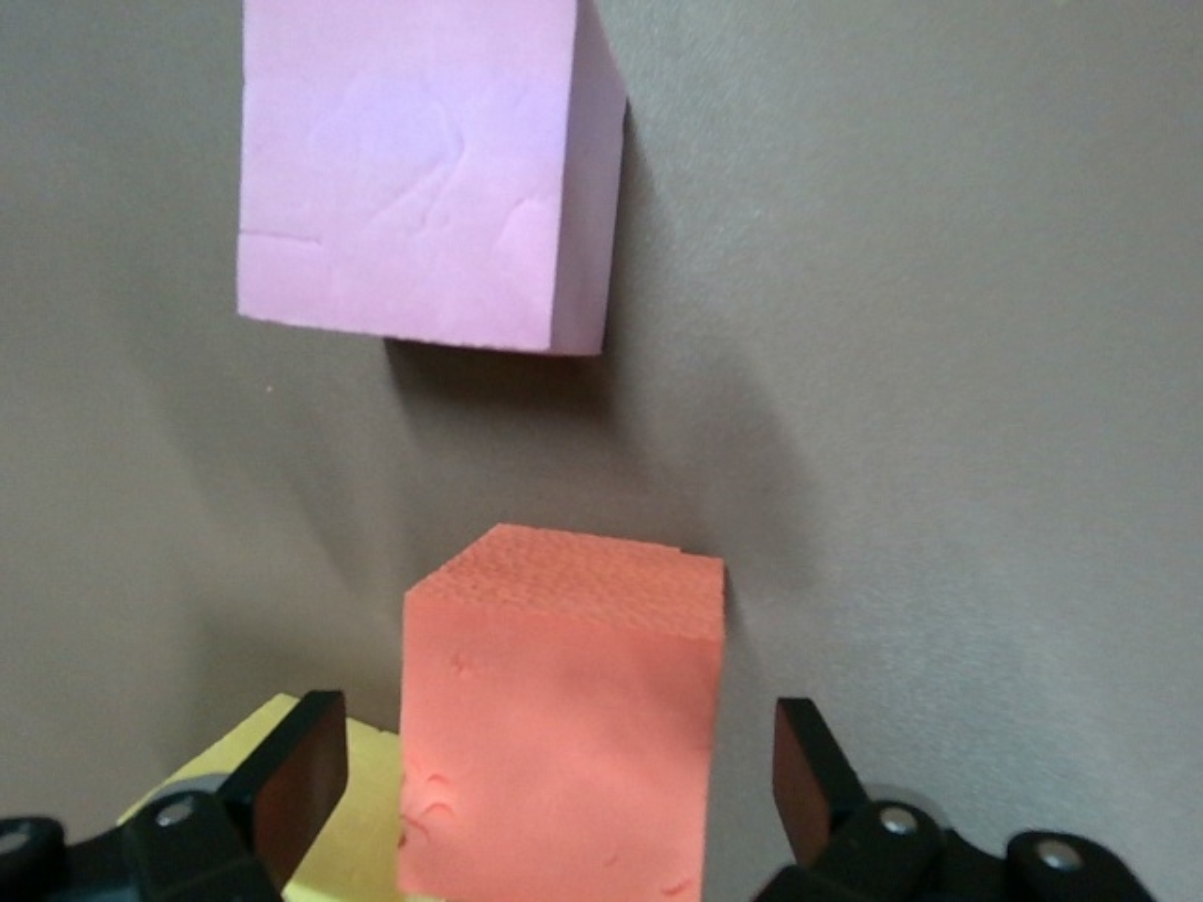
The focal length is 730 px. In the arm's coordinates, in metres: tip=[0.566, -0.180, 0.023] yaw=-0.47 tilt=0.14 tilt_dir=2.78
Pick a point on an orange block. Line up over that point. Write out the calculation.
Orange block: pixel (561, 733)
Spot straight below the gripper: (561, 734)
Gap right in the picture ≈ 0.007 m
Gap up in the picture ≈ 0.015 m
Picture right, in the arm's axes = (cos(yaw), sin(yaw)) = (cos(-0.47), sin(-0.47)) = (0.892, -0.453)
Picture up, in the arm's axes = (-sin(yaw), cos(yaw)) = (0.453, 0.892)
Move = gap right · picture right + gap up · picture up = 0.007 · (0.892, -0.453) + 0.015 · (0.453, 0.892) = (0.013, 0.010) m
Target = tip + move = (0.566, -0.180) + (0.013, 0.010) = (0.579, -0.170) m
Length of the move = √(0.013² + 0.010²) = 0.016 m
Lined up before moving (within 0.02 m)? 0.016 < 0.02, so yes
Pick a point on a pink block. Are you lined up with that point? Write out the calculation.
Pink block: pixel (421, 168)
Spot straight below the gripper: (561, 734)
Gap right in the picture ≈ -0.014 m
Gap up in the picture ≈ 0.116 m
Picture right, in the arm's axes = (cos(yaw), sin(yaw)) = (cos(-0.47), sin(-0.47)) = (0.892, -0.453)
Picture up, in the arm's axes = (-sin(yaw), cos(yaw)) = (0.453, 0.892)
Move = gap right · picture right + gap up · picture up = -0.014 · (0.892, -0.453) + 0.116 · (0.453, 0.892) = (0.040, 0.110) m
Target = tip + move = (0.566, -0.180) + (0.040, 0.110) = (0.606, -0.070) m
Length of the move = √(0.040² + 0.110²) = 0.117 m
Lined up (within 0.02 m)? 0.117 ≥ 0.02, so no
